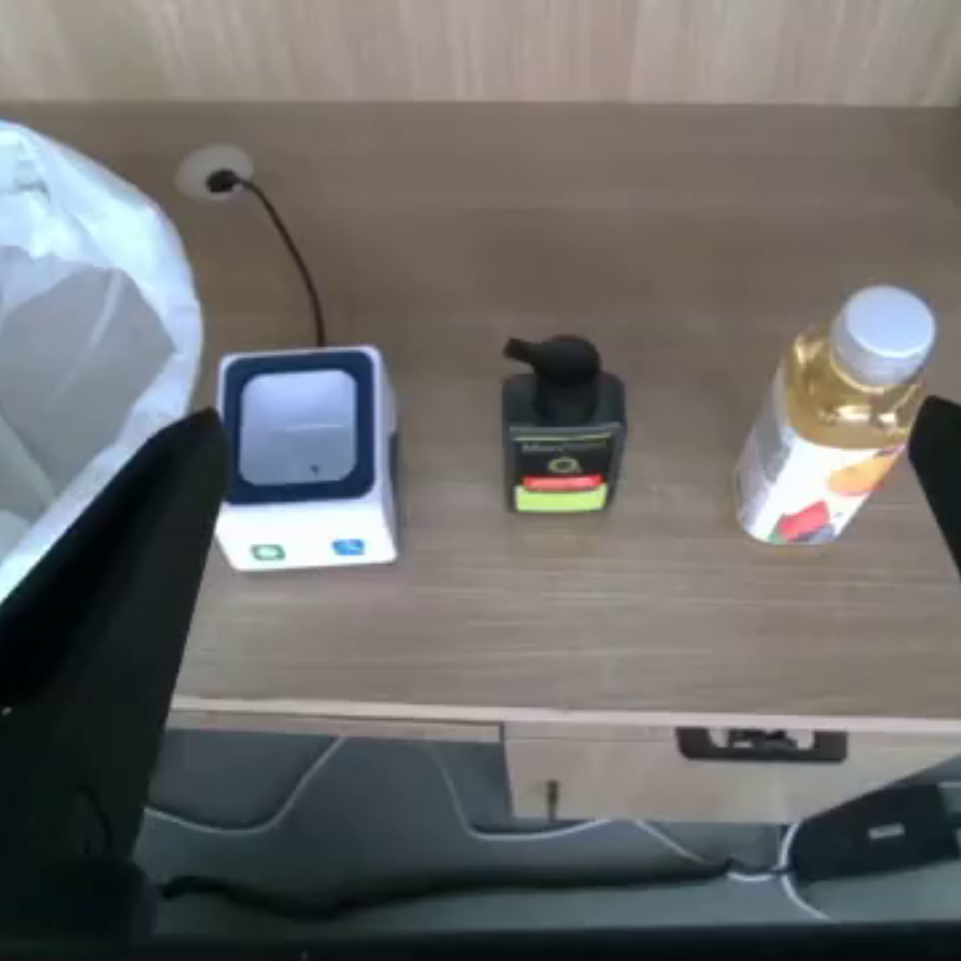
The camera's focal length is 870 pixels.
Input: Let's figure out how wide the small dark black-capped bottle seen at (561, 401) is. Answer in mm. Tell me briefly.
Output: Approximately 62 mm.
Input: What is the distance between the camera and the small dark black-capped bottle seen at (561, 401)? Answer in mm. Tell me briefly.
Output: Looks like 420 mm.
